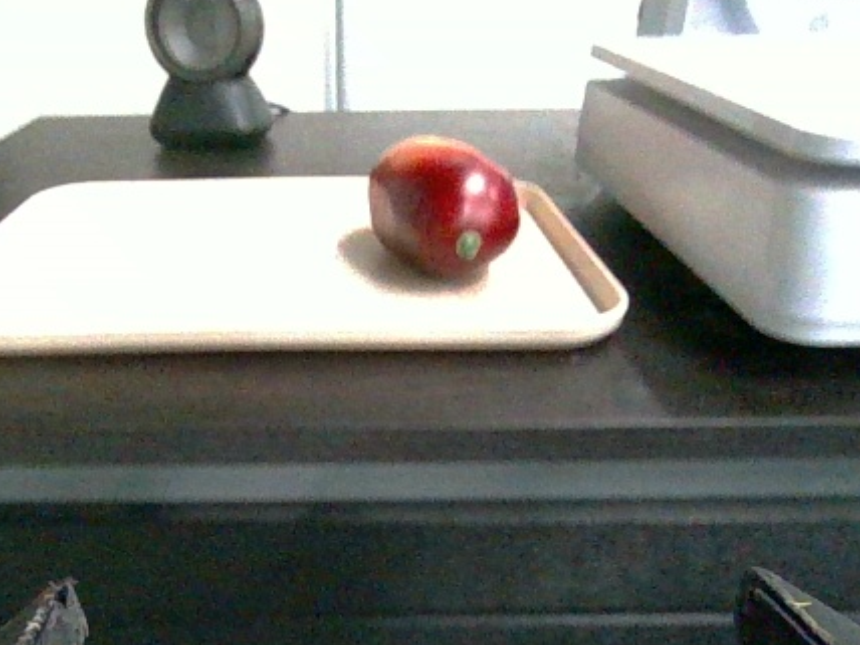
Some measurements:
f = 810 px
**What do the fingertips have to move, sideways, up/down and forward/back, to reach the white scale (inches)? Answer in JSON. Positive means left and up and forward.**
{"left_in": -6.1, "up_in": 0.2, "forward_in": 8.5}

